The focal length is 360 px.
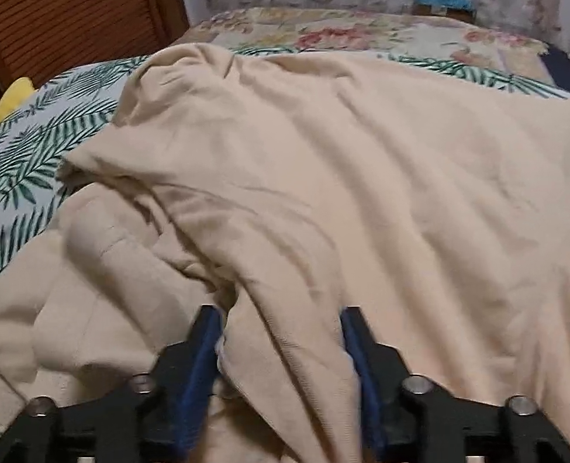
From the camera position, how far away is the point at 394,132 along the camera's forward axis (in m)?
0.206

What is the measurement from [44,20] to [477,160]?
109.6cm

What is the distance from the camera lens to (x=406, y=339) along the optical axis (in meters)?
0.131

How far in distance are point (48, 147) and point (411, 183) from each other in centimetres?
33.9

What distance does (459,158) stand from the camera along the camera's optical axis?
0.636ft

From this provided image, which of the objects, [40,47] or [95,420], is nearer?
[95,420]

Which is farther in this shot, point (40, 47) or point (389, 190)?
point (40, 47)

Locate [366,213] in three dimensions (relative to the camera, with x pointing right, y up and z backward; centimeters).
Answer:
(3.9, 0.9, -17.3)

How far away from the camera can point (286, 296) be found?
11.0 centimetres

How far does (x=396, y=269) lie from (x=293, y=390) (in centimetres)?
7.8

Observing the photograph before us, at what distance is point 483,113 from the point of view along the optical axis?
22.1 centimetres

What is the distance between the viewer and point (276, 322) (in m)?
0.103

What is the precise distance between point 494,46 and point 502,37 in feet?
0.405

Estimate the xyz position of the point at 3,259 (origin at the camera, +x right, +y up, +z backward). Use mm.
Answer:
(-215, -22, -217)

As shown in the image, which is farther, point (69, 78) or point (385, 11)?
point (385, 11)

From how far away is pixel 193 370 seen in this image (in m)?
0.087

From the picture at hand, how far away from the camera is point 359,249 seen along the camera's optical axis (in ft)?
0.535

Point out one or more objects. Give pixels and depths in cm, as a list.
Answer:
- garment (370, 189): 17.8 cm
